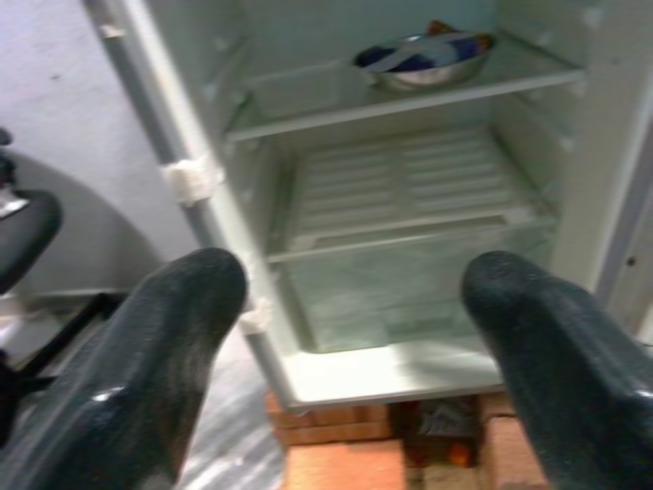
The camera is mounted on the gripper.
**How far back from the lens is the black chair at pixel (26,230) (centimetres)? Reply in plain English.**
80.1 centimetres or so.

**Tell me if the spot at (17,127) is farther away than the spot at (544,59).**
Yes

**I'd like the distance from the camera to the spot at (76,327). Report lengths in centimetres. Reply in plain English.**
107.6 centimetres or so.

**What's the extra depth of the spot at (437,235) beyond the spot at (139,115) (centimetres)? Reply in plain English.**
About 18.2 centimetres further away.

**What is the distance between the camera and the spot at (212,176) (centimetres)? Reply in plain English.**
Approximately 41.8 centimetres.

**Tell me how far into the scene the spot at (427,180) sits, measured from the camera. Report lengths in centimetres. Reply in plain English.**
Its depth is about 59.3 centimetres.

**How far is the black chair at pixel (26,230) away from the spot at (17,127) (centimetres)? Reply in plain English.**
They're about 24.4 centimetres apart.

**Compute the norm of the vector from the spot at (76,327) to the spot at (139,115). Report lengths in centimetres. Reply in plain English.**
Looks like 94.1 centimetres.

